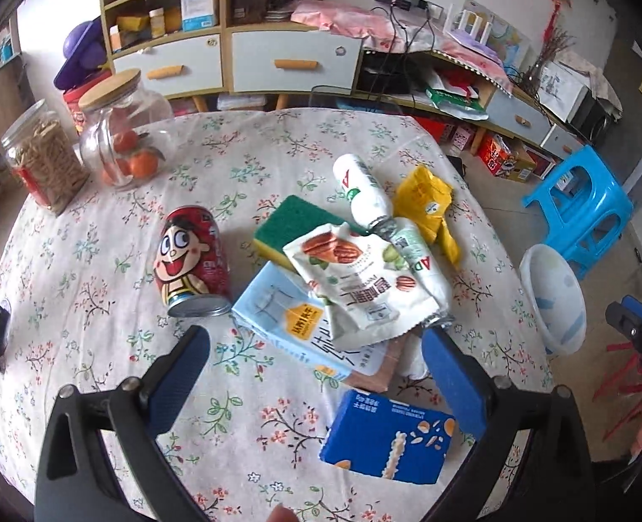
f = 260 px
1. Distance of the point at x=152, y=324 relative to the point at x=114, y=234? (in cm)
12.0 cm
2. Does the camera see the point at x=187, y=134 from a shorter distance than the point at x=114, y=234?
No
3. Checking: how far is the point at x=158, y=115 from my camera right now? (in cm)
23.1 cm
4. i need the depth for the point at x=348, y=107
(in cm)
78.3 cm
5. Give me the difference in range between the point at x=255, y=112 and the point at x=250, y=161, the first being farther. (in cm)
5.4 cm
